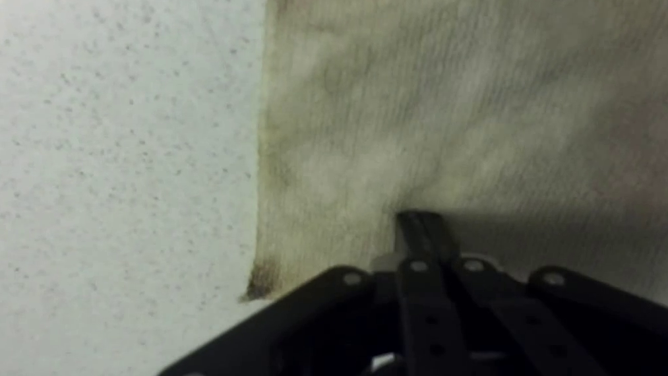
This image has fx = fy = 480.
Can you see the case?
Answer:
no
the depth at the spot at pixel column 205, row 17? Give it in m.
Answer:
0.156
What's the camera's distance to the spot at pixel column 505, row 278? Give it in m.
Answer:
0.124
